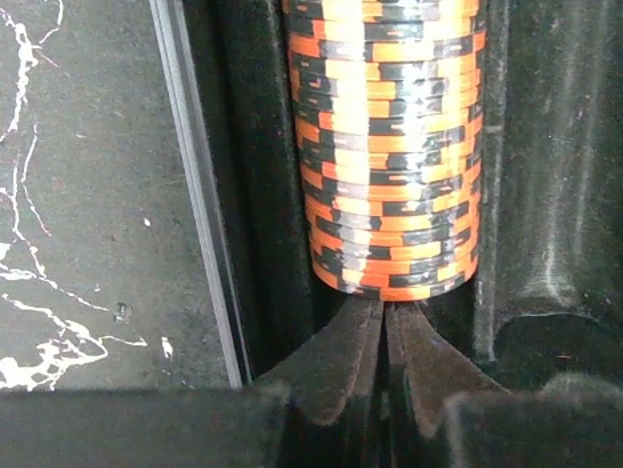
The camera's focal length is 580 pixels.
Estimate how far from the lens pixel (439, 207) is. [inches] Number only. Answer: 4.4
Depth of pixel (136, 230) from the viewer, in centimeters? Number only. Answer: 17.0
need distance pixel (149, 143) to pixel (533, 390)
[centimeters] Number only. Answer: 11.8
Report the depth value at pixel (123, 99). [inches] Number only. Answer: 6.0
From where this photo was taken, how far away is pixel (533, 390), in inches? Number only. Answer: 5.6
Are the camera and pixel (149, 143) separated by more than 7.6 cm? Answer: yes
